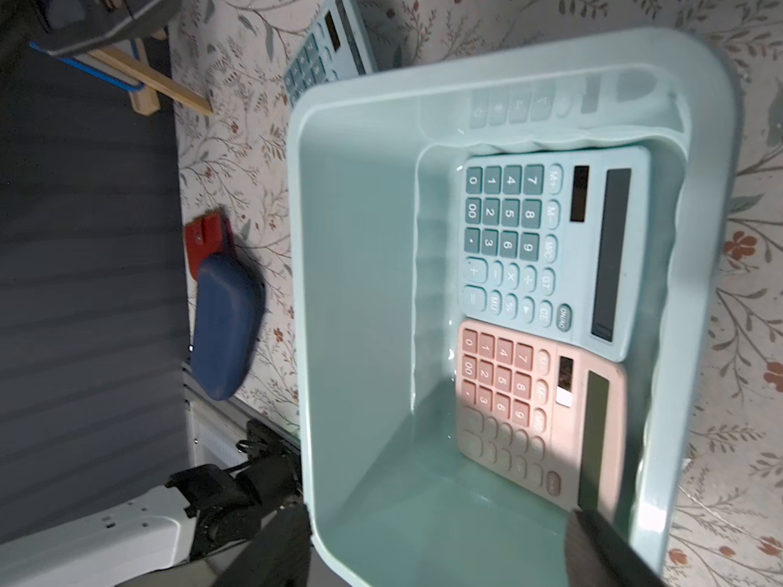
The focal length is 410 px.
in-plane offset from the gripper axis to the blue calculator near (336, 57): left by 3.9 in, up by 4.2 in
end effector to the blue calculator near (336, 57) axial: 14.0 in
